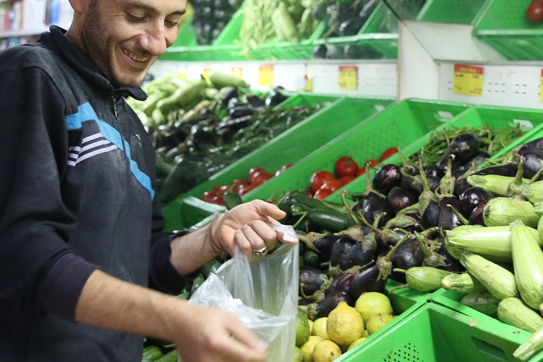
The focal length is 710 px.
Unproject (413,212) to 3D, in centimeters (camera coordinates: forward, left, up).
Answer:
(249, -50, -11)

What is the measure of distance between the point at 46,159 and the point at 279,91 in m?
3.86

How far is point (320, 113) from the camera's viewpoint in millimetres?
4162

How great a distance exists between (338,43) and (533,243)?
8.60ft

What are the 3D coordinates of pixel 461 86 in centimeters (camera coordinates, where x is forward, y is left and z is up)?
(359, -98, 49)

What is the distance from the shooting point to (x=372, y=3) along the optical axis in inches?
149

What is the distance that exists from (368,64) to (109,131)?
2904 mm

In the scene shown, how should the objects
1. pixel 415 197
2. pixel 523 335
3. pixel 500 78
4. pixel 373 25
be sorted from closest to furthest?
pixel 523 335 → pixel 415 197 → pixel 500 78 → pixel 373 25

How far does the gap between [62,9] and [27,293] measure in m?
6.87

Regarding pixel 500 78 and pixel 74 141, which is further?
pixel 500 78

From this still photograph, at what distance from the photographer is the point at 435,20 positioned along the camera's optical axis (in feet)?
11.4

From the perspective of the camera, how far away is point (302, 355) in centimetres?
221

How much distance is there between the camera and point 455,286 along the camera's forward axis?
195 cm

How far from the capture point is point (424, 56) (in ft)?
12.1

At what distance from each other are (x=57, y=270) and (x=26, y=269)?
5 centimetres

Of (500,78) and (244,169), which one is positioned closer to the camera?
(500,78)

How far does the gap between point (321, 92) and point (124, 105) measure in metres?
3.18

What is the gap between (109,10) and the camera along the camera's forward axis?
1.38m

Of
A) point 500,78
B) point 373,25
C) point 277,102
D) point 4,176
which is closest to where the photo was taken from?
point 4,176

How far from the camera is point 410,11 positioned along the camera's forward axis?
3520mm

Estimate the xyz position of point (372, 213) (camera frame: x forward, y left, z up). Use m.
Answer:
(2.61, -0.38, -0.12)

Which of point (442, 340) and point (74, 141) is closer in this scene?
point (74, 141)

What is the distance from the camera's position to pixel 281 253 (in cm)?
176
